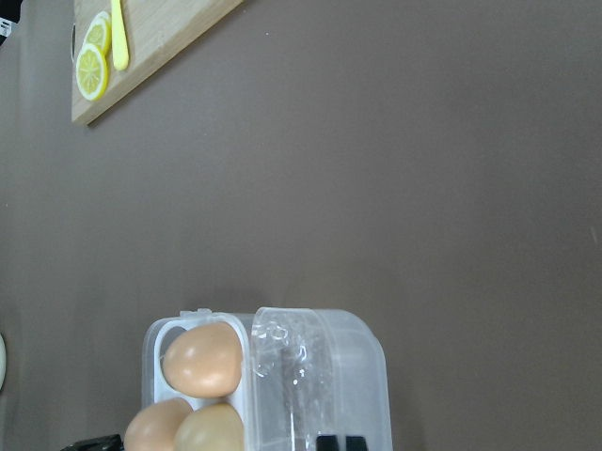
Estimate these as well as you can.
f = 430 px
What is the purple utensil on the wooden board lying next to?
The utensil is yellow, not purple; it's next to lemon slices.
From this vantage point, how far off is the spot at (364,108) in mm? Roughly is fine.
259 mm
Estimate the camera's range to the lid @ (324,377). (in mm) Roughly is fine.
203 mm
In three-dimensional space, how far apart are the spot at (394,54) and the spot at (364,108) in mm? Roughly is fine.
34 mm
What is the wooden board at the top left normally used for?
It is normally used as a surface for cutting food.
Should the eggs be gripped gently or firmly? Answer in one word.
Gently
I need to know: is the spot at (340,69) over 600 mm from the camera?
No
